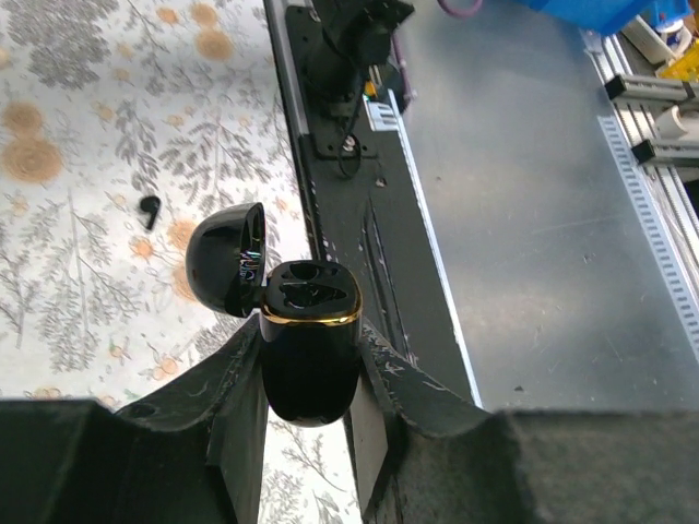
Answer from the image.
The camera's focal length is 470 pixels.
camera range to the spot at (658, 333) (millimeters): 599
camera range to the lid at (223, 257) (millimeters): 99
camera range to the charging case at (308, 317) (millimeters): 91
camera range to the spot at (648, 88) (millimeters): 741
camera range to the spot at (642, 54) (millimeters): 2475
